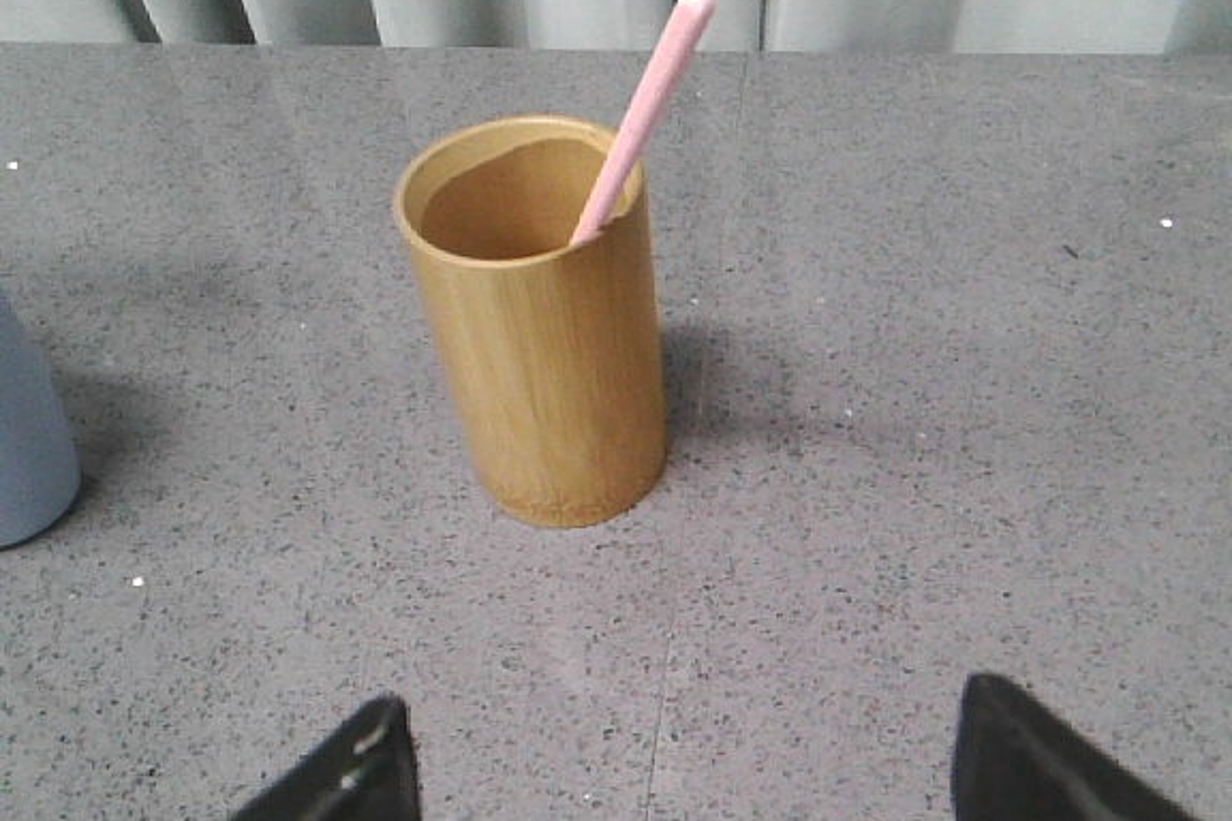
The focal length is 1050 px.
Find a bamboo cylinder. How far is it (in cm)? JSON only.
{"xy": [544, 326], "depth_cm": 32.5}
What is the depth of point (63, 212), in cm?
56.3
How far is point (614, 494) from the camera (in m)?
0.400
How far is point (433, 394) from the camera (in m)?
0.460
